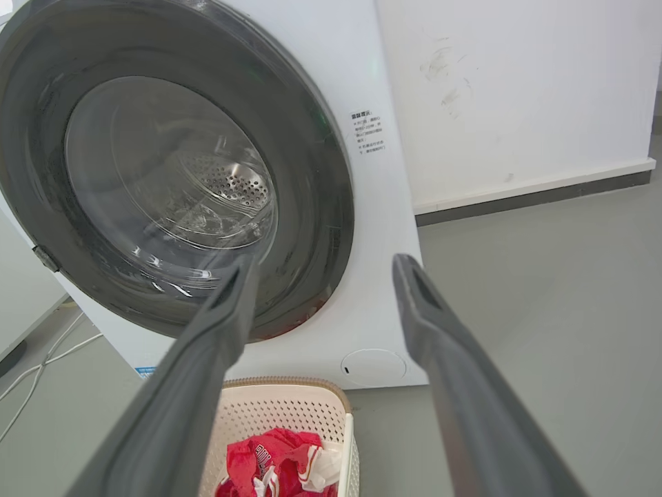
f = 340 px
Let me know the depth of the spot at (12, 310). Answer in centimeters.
The spot at (12, 310) sits about 109.0 centimetres away.
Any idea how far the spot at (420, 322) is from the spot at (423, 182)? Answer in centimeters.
About 100.5 centimetres.
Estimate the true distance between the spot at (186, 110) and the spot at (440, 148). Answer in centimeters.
I'd say 75.3 centimetres.
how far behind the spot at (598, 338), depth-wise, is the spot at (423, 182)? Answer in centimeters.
39.2 centimetres.
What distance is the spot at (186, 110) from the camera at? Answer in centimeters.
Estimated at 41.6 centimetres.
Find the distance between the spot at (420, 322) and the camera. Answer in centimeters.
About 8.6 centimetres from the camera.
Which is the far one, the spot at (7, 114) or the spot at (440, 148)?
I think the spot at (440, 148).
